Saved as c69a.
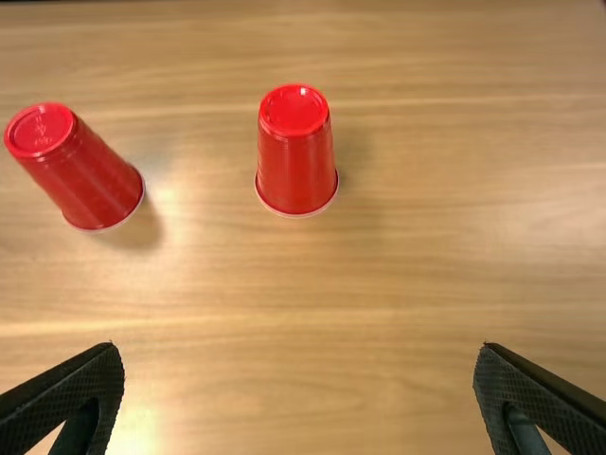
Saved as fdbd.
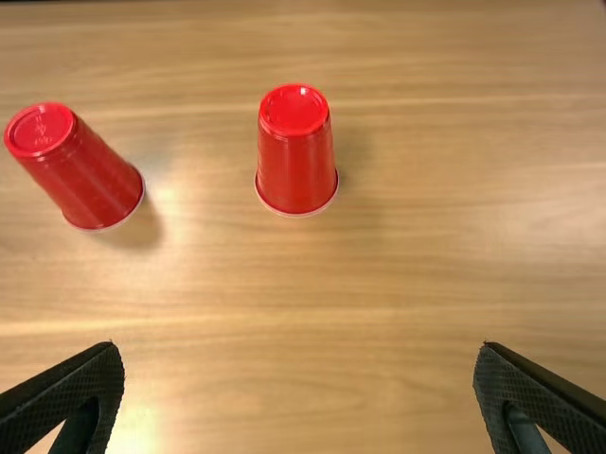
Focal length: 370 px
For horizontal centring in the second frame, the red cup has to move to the right.
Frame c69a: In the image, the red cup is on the left.
